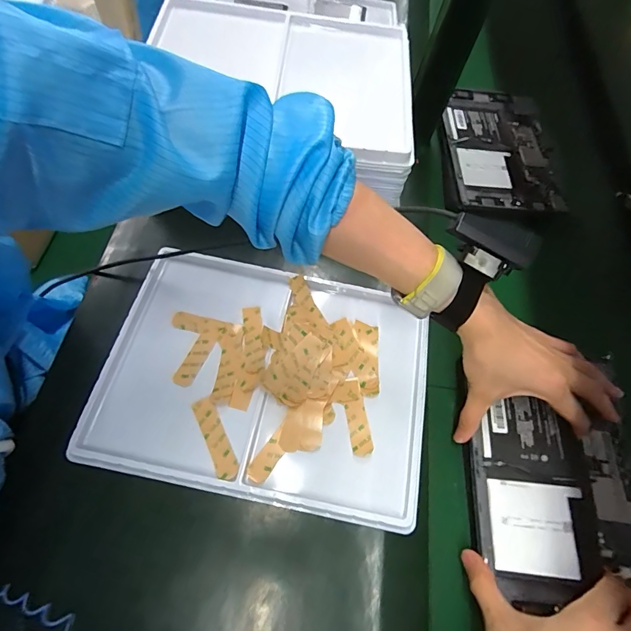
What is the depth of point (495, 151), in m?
0.589
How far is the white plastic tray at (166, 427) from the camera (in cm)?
41.3
